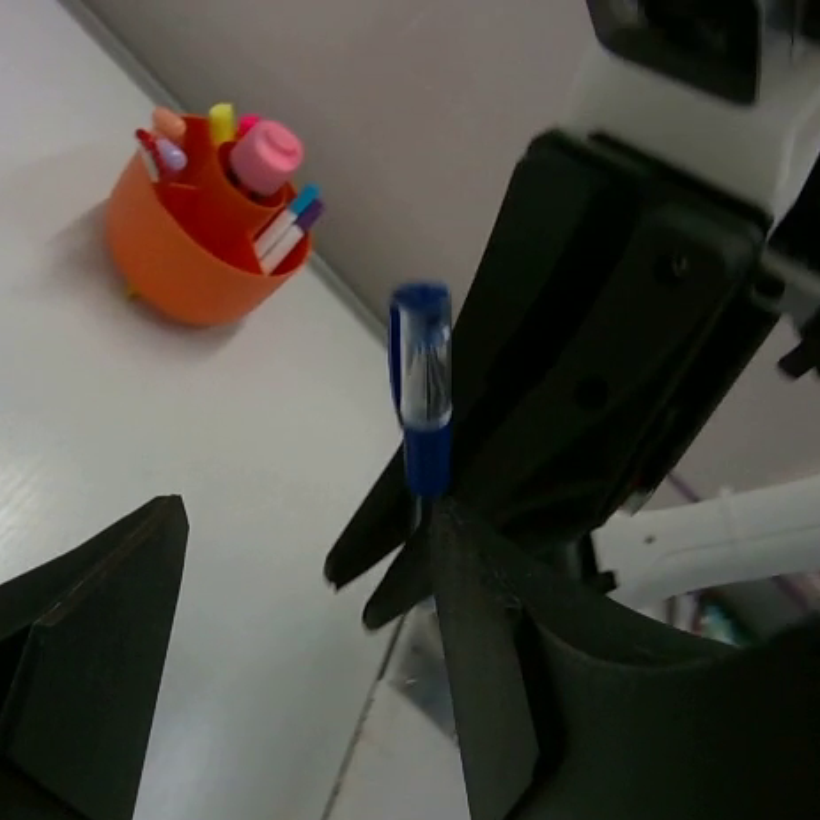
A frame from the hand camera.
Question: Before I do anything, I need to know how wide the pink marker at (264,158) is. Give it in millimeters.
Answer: About 51 mm

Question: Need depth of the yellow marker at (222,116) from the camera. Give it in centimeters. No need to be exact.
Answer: About 53 cm

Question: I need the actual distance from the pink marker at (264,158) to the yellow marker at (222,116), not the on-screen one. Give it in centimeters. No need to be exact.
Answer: About 8 cm

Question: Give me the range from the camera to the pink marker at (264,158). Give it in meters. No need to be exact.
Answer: About 0.48 m

